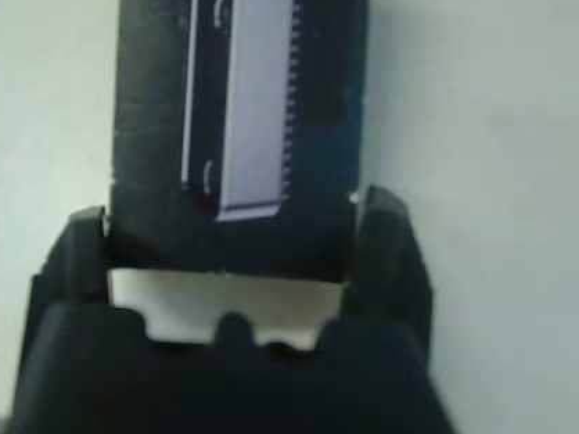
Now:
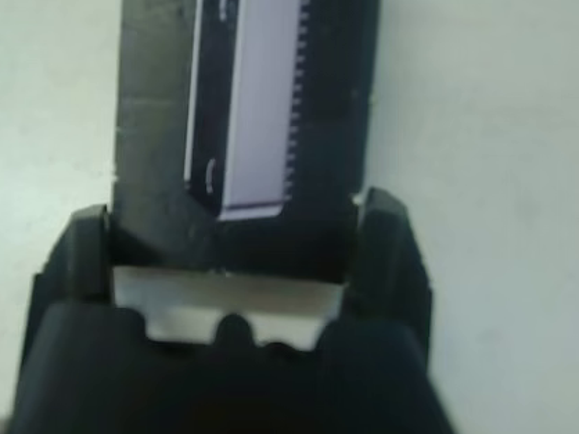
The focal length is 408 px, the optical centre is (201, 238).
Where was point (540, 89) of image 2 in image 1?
[520, 6]
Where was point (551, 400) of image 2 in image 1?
[518, 284]
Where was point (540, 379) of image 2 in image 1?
[506, 264]
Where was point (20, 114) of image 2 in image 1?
[54, 60]
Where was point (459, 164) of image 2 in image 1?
[432, 76]
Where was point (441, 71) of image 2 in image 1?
out of view
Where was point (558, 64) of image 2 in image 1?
out of view
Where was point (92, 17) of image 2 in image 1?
out of view
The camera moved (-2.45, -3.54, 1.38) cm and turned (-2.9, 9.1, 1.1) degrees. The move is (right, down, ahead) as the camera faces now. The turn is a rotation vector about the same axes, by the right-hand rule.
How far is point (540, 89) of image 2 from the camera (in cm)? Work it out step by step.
Same point in image 1: (520, 6)
Lens distortion: small
Without the rotation = (520, 6) rotated by (2.9, -9.1, -1.1) degrees = (429, -2)
Shift in x = 429 − 540 = -111 px
Pixels from centre = 429 − 201 = 228 px
Depth = (focal length × move right − pixels from centre × move ahead) / shift = (408 × (-2.45) − 228 × 1.38) / (-111) = (-999.6 − 314.64) / (-111) = -1314.24 / (-111) = 11.8 cm
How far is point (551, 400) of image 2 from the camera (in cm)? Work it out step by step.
Same point in image 1: (518, 284)
Lens distortion: small
Without the rotation = (518, 284) rotated by (2.9, -9.1, -1.1) degrees = (424, 255)
Shift in y = 255 − 400 = -145 px
Pixels from centre = 255 − 238 = 17 px
Depth = (focal length × move down − pixels from centre × move ahead) / shift = (408 × (-3.54) − 17 × 1.38) / (-145) = (-1444.32 − 23.46) / (-145) = -1467.78 / (-145) = 10.1 cm
